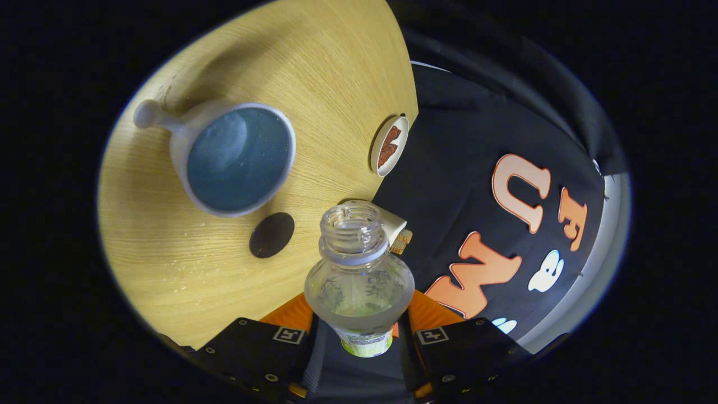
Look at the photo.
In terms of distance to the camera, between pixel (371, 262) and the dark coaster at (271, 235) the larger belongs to the dark coaster at (271, 235).
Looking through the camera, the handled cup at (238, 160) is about 13 cm away.
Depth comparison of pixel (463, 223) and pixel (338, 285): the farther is pixel (463, 223).
